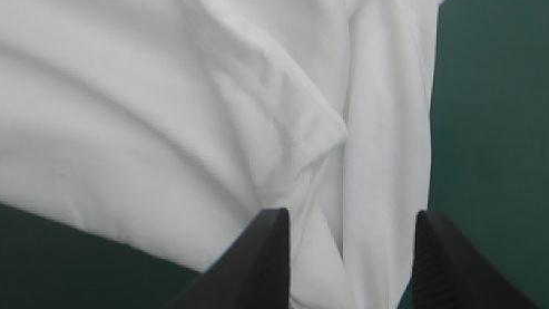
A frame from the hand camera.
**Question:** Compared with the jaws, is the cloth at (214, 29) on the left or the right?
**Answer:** left

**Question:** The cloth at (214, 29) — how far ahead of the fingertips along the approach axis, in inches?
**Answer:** about 7.1 in

